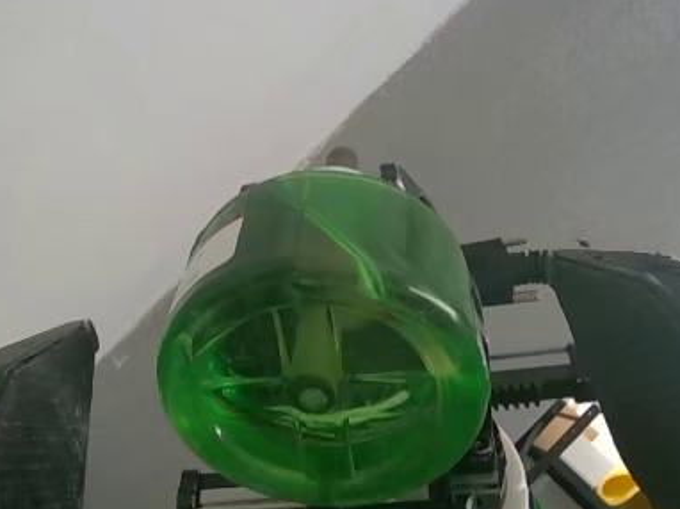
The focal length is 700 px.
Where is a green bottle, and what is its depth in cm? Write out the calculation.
Position in the image: (324, 372)
Endpoints: (178, 292), (488, 388)
Span in pixels = √((488 - 178)² + (388 - 292)²) = 325 px
Real span ≈ 4.4 cm
Depth = focal length · real span / span in pixels = 700 · 4.4 / 325 = 9.5 cm
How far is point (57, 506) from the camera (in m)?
0.080
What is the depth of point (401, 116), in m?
0.657
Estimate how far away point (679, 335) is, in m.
0.073
